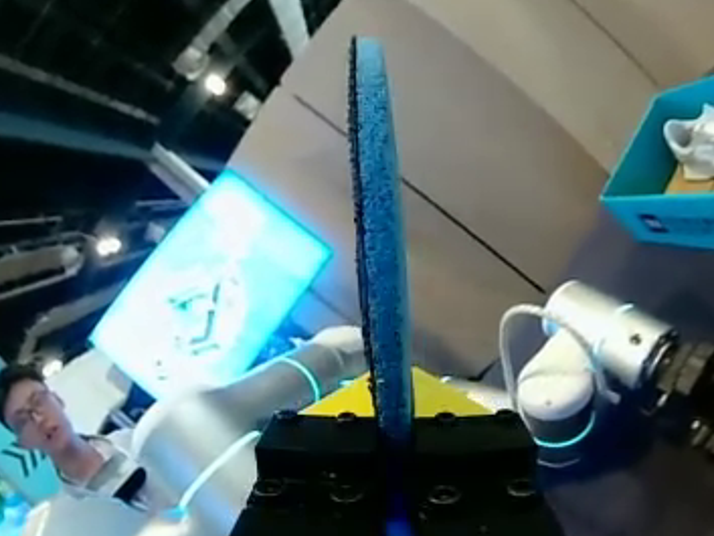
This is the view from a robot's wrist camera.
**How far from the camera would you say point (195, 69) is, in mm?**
I'd estimate 5392 millimetres.

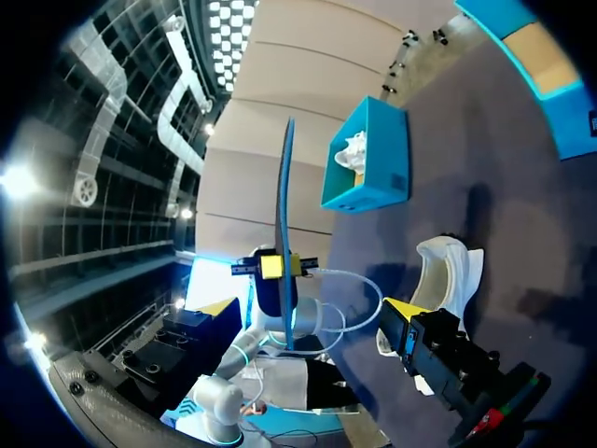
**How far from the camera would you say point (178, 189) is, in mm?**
I'd estimate 4877 millimetres.

